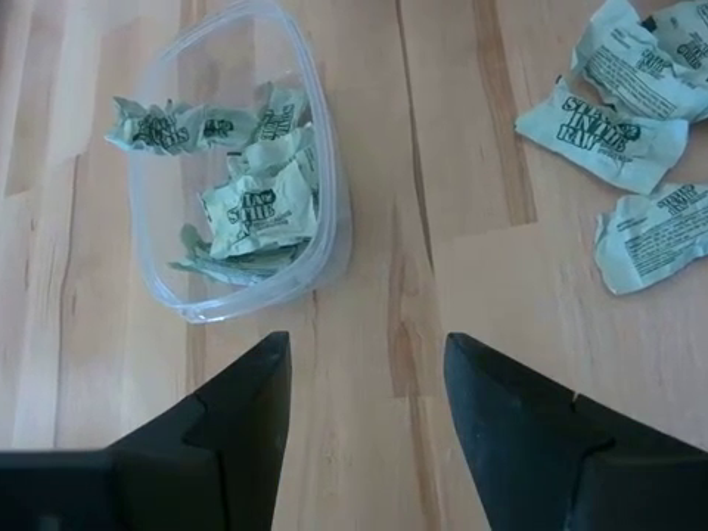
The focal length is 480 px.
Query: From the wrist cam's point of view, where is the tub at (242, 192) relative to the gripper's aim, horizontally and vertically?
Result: Left by 1.8 inches, then up by 0.8 inches
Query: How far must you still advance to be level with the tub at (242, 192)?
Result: 3.9 inches
